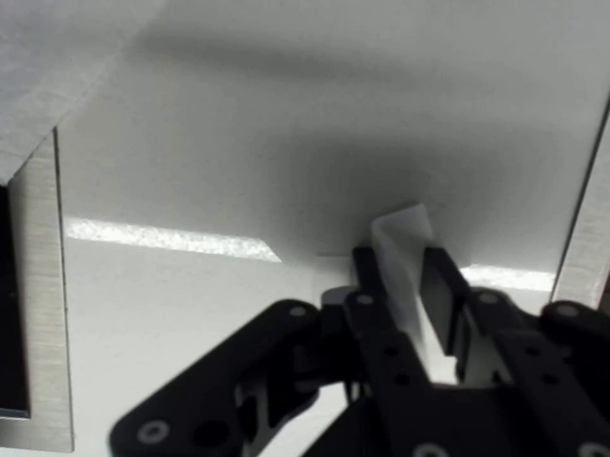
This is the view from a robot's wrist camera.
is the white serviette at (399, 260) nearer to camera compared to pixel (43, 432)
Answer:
yes
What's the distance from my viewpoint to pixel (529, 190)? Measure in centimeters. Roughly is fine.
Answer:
16 centimeters
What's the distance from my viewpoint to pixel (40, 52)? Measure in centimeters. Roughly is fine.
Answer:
15 centimeters
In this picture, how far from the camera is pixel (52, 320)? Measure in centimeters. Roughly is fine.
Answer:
18 centimeters
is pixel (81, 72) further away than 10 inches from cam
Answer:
no
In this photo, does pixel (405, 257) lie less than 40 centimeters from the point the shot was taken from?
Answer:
yes
